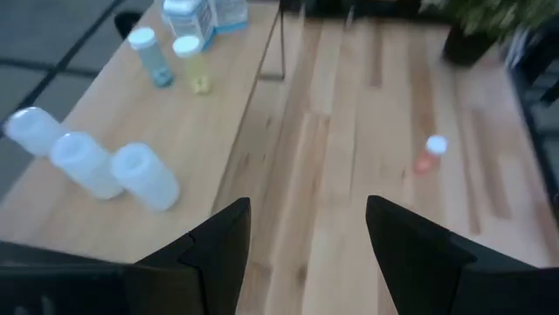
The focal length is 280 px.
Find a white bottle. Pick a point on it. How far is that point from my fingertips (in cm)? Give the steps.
Where the fingertips would meet: at (308, 210), depth ≈ 11.0 cm
White bottle: at (79, 156), depth ≈ 21.1 cm
Forward = object depth - fingertip depth = 21.1 - 11.0 = 10.1 cm
Right of the fingertips ≈ -16.3 cm
Down from the fingertips ≈ -2.2 cm
Straight-line distance = √(forward² + right² + down²) = √(10.1² + (-16.3)² + (-2.2)²) = 19.3 cm
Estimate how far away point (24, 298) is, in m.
0.037
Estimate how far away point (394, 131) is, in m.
0.471
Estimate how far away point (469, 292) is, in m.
0.055
